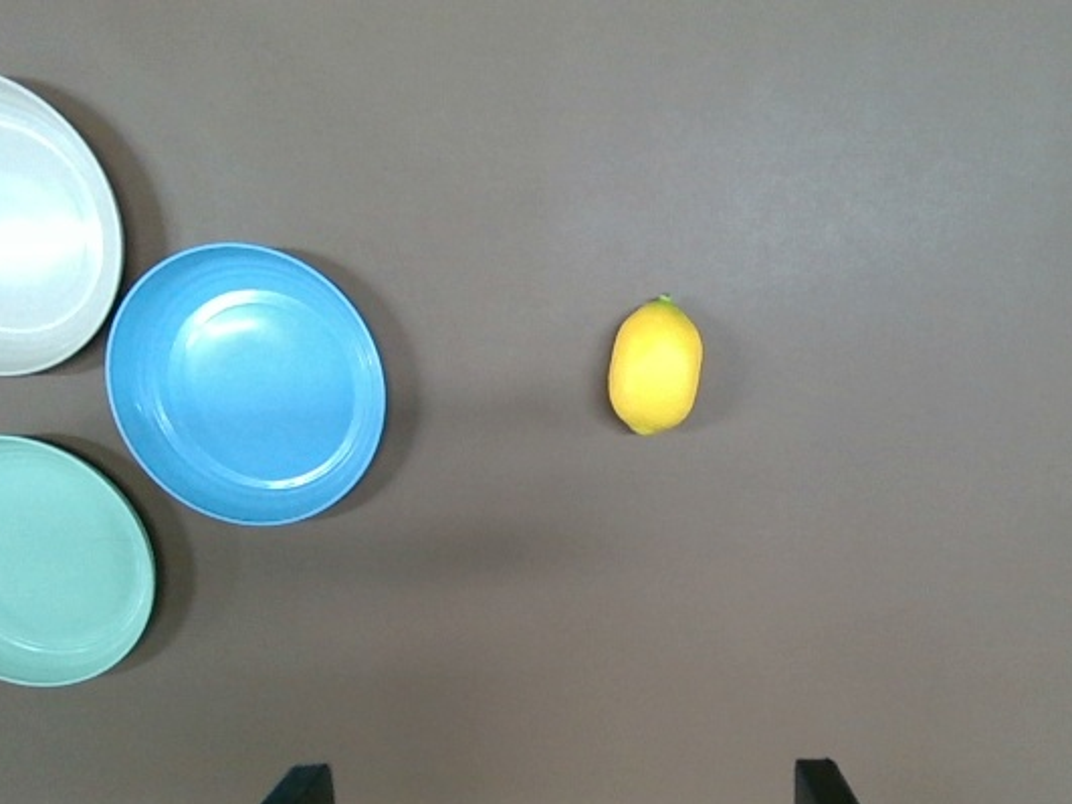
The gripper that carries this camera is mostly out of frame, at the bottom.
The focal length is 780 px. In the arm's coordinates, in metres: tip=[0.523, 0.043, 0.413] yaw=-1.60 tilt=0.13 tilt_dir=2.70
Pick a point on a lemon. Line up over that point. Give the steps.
Lemon: pixel (657, 362)
Going straight down, the gripper lands at: (627, 434)
Gap right in the picture ≈ 0.021 m
Gap up in the picture ≈ 0.058 m
Picture right, in the arm's axes = (cos(yaw), sin(yaw)) = (cos(-1.60), sin(-1.60)) = (-0.029, -1.000)
Picture up, in the arm's axes = (-sin(yaw), cos(yaw)) = (1.000, -0.029)
Move = gap right × picture right + gap up × picture up = 0.021 × (-0.029, -1.000) + 0.058 × (1.000, -0.029) = (0.057, -0.023) m
New position = tip + move = (0.523, 0.043) + (0.057, -0.023) = (0.580, 0.020) m
Distance to move = √(0.057² + (-0.023)²) = 0.061 m
Lined up before the move (within 0.02 m)? 0.061 ≥ 0.02, so no
